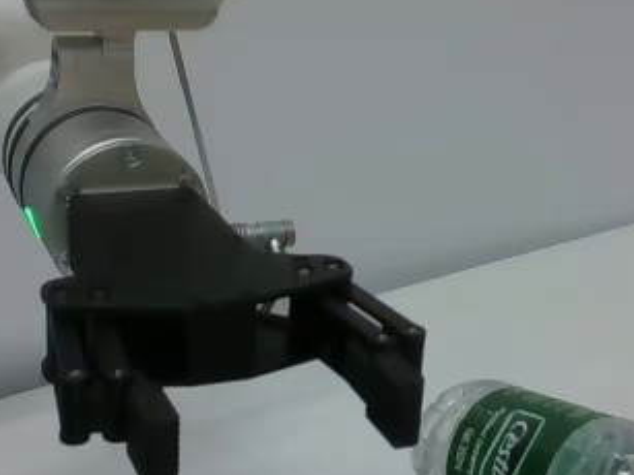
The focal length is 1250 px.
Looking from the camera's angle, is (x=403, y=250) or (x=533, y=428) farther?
(x=403, y=250)

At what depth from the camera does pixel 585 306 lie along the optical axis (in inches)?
29.65

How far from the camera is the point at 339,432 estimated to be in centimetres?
65.1

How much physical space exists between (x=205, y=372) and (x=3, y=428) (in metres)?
0.46

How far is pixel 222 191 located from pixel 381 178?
111mm

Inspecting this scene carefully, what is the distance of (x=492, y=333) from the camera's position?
0.74m

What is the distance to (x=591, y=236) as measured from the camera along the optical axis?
0.89 meters

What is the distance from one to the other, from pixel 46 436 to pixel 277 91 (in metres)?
0.27

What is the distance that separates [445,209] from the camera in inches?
34.57

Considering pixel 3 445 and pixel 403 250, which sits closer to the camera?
pixel 3 445

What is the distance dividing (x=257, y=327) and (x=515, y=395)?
17.7 centimetres

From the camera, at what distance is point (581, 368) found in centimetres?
66.3

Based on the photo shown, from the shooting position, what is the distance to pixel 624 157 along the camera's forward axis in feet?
2.91

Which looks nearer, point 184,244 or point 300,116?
point 184,244

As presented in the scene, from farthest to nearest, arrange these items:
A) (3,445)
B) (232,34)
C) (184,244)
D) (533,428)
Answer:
(232,34) → (3,445) → (533,428) → (184,244)

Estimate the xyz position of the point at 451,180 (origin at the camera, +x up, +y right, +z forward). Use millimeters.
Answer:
(40, 94, 873)

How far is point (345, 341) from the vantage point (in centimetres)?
35.9

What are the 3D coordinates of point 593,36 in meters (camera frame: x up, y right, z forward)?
(0.139, 0.191, 0.860)

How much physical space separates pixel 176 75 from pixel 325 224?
0.475 ft

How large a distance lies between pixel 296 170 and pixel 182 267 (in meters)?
0.50

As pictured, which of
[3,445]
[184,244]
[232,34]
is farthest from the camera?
[232,34]

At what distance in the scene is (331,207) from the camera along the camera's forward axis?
86.6cm

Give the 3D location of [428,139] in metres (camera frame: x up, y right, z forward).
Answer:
(0.068, 0.077, 0.863)
